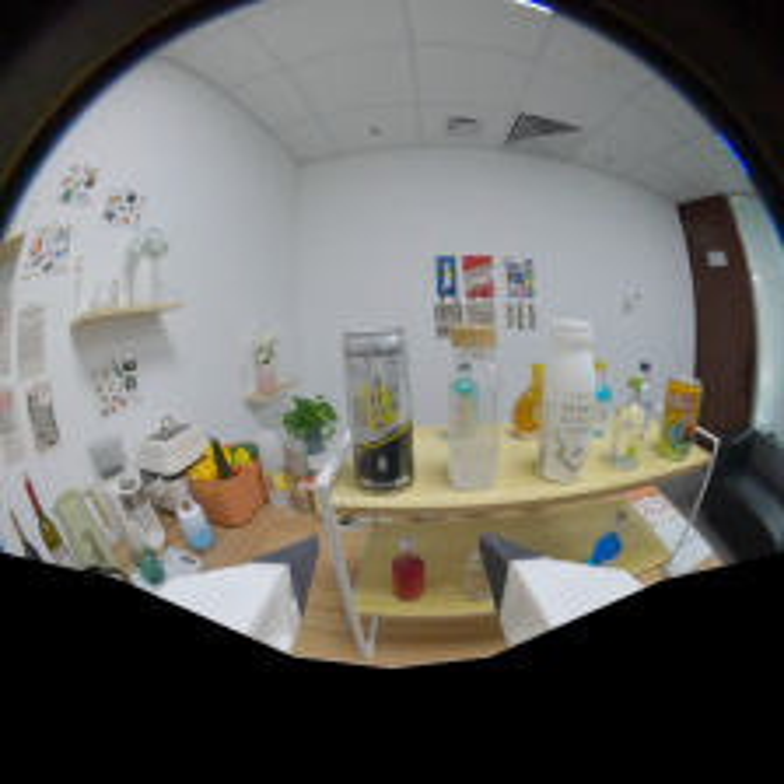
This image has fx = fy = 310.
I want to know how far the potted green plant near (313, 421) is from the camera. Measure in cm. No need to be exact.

145 centimeters.

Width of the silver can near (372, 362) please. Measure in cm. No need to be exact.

5 centimeters wide.

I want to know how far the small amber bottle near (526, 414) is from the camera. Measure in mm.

The depth is 355 millimeters.

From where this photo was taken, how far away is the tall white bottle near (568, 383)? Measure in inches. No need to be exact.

Somewhere near 9 inches.

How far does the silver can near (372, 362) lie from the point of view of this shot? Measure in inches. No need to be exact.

It's roughly 9 inches from the lens.

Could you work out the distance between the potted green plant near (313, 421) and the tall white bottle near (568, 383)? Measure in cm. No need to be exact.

Just about 134 centimeters.

